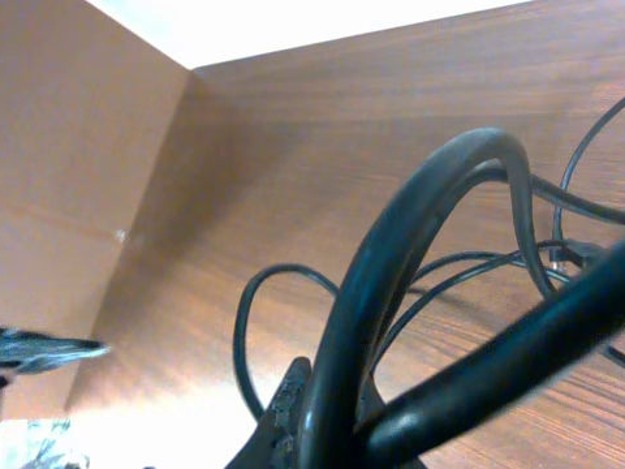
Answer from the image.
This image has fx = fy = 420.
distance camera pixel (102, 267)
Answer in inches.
Roughly 37.2 inches.
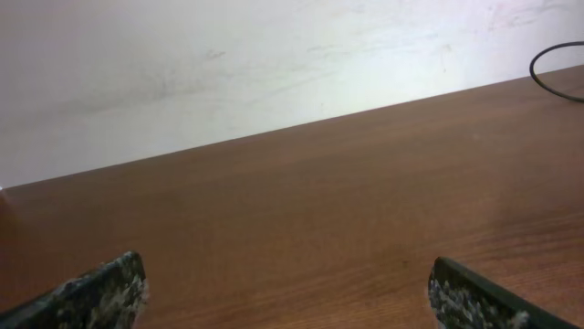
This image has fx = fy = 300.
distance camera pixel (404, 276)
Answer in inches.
Roughly 10.9 inches.
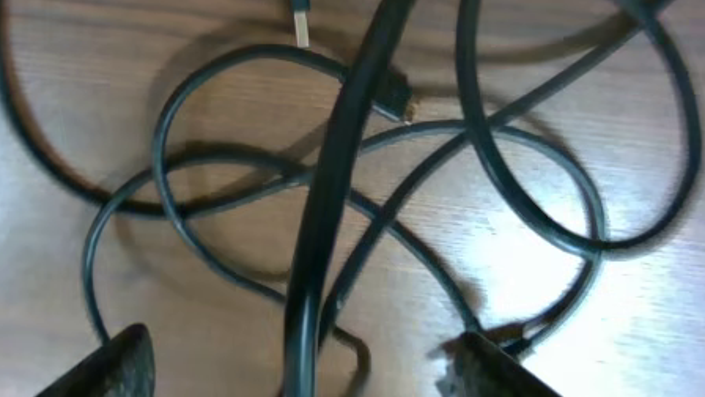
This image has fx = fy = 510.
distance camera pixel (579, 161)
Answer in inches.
Roughly 8.7 inches.
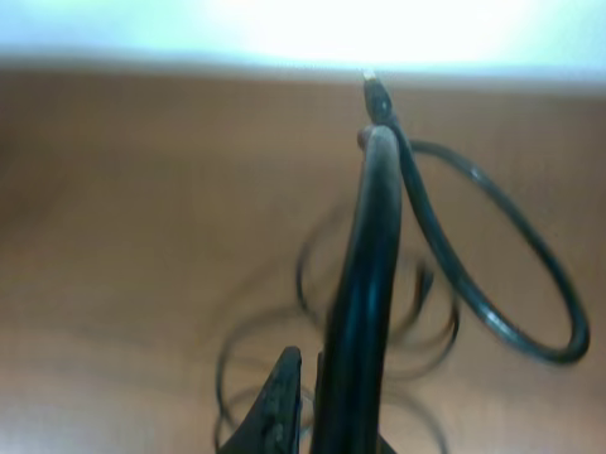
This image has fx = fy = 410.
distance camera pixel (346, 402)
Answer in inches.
Roughly 2.6 inches.
